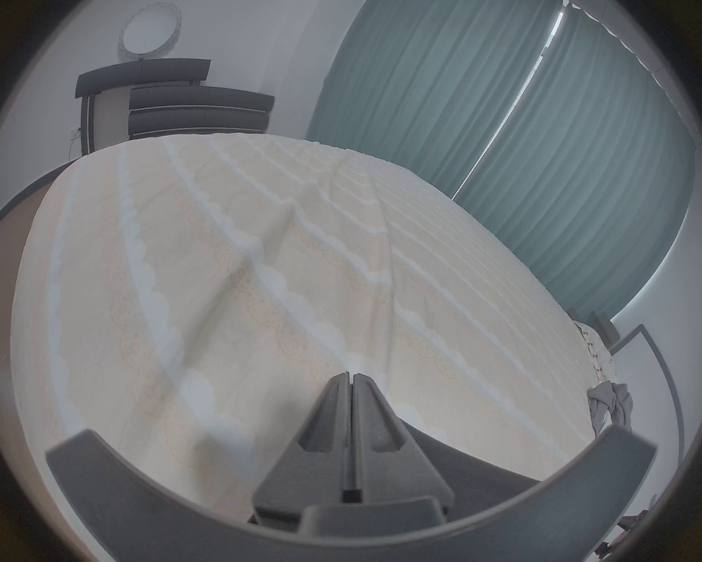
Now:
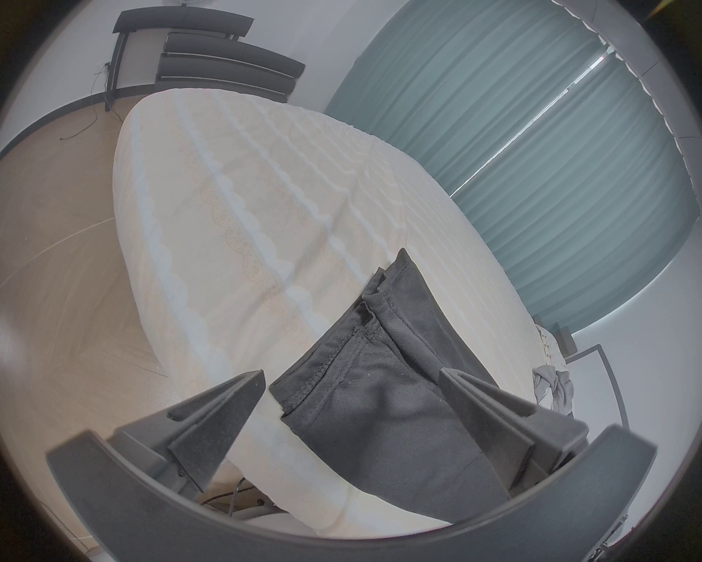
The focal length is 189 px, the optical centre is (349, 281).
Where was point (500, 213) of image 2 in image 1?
[510, 205]
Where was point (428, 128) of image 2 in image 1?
[412, 132]
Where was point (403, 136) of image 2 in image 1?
[389, 147]
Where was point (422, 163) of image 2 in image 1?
[414, 170]
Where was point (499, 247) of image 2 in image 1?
[518, 243]
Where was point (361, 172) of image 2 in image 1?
[311, 195]
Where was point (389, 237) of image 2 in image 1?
[354, 315]
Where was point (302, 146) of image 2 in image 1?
[212, 181]
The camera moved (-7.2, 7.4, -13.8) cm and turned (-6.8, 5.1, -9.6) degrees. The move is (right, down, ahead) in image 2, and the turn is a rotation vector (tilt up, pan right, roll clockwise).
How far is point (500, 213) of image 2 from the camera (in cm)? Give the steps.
Match in image 1: (510, 205)
Lens distortion: too large to triangulate
Depth ≈ 117.7 cm
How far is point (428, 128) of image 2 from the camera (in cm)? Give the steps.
Match in image 1: (412, 132)
Lens distortion: too large to triangulate
Depth ≈ 123.1 cm
